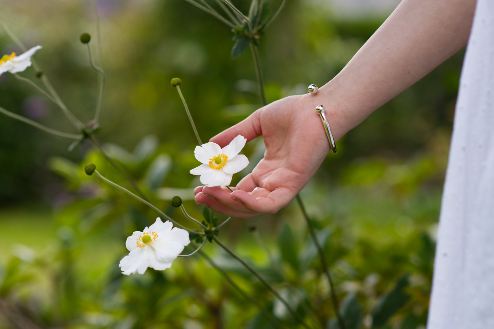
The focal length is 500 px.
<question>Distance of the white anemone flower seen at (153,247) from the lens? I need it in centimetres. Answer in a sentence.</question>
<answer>That's 38.7 centimetres.</answer>
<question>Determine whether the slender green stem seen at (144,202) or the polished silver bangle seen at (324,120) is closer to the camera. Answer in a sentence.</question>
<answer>That would be the slender green stem.</answer>
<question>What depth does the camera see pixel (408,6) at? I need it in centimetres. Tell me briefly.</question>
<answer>45.3 centimetres or so.</answer>
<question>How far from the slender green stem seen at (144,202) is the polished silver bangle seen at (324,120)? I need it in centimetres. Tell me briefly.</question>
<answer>Looks like 18.2 centimetres.</answer>
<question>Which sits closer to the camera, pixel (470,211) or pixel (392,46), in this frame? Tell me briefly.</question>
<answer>Pixel (470,211), I think.</answer>
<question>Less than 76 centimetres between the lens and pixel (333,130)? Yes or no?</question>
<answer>yes</answer>
